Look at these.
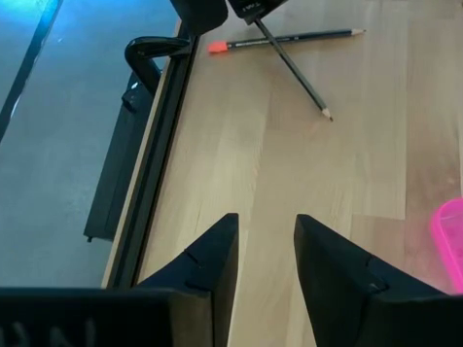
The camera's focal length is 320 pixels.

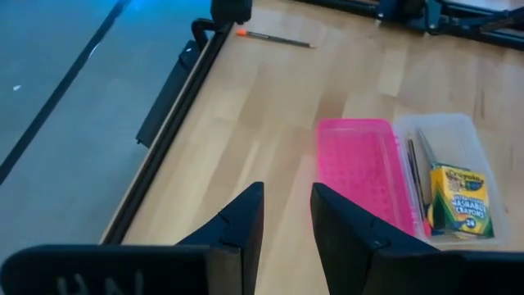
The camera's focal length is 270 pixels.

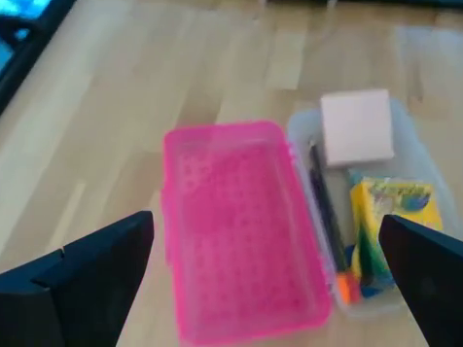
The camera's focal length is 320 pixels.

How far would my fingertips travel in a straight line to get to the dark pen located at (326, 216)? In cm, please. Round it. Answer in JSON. {"result_cm": 22}
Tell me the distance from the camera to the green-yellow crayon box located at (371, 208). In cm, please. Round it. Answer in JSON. {"result_cm": 29}
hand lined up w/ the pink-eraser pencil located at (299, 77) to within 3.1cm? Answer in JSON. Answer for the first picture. {"result": false}
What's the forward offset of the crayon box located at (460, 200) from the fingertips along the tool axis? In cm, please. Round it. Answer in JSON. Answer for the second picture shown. {"result_cm": 25}
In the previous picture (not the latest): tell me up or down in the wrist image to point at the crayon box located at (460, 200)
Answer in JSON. {"result": "down"}
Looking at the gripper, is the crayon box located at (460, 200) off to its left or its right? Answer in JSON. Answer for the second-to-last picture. {"result": "right"}
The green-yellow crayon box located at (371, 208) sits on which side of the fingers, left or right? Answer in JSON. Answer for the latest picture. {"result": "right"}
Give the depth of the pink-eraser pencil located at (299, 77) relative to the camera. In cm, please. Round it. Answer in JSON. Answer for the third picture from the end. {"result_cm": 34}
